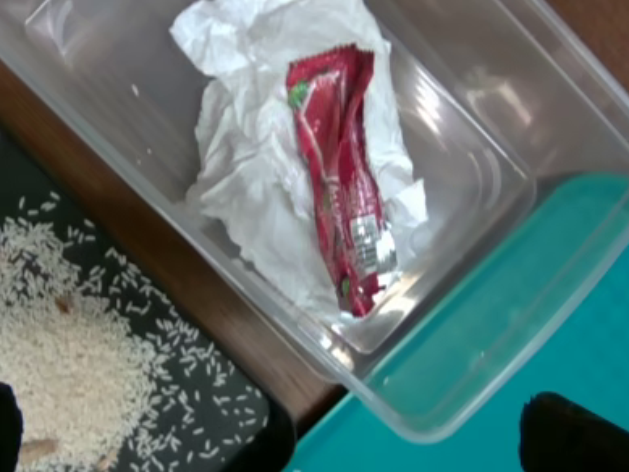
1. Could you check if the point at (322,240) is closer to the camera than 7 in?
No
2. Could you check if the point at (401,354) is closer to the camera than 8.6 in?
No
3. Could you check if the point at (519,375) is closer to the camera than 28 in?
Yes
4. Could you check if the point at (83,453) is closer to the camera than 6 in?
No
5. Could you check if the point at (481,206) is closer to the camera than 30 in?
Yes
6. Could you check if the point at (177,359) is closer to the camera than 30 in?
Yes
